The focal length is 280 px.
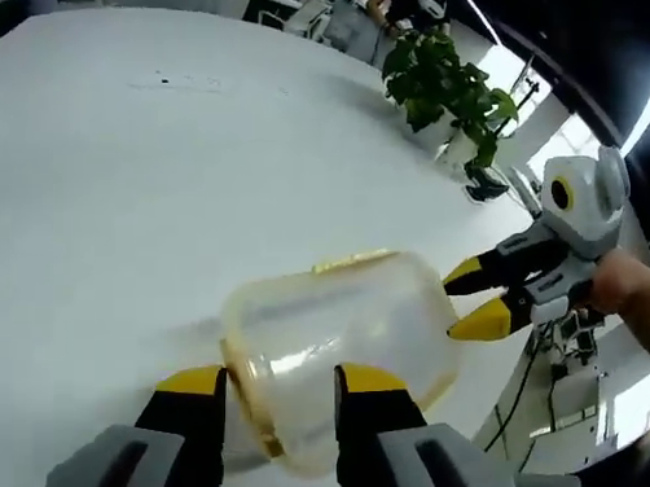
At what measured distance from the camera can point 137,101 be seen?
25.1 cm

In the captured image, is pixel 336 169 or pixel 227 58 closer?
pixel 336 169

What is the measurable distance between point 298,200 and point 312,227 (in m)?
0.035

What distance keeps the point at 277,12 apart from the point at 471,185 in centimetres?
269.1

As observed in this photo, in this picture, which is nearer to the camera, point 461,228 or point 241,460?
point 241,460

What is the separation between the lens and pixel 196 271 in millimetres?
191

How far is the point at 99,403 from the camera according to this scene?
0.103 m

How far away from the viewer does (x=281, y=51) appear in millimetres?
589

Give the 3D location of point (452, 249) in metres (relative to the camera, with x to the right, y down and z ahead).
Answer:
(0.210, 0.010, 0.416)

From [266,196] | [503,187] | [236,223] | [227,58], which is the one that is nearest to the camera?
[236,223]

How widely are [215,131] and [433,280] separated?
0.282 metres

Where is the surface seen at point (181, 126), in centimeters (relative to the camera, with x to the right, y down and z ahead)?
(-16.2, -13.6, 26.5)

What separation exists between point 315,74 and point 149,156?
19.57 inches

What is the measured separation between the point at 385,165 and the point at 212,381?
431mm

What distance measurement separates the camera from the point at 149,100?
0.857 feet

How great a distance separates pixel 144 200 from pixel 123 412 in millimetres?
171

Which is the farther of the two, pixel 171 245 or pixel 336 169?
pixel 336 169

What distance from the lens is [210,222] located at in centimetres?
22.0

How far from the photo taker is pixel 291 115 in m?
0.390

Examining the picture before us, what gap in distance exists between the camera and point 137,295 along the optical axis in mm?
156

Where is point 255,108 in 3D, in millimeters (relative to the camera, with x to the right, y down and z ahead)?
(-97, -198, 357)

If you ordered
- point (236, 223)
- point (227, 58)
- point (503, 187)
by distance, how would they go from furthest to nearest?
point (503, 187) → point (227, 58) → point (236, 223)

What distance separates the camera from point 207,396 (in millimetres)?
75
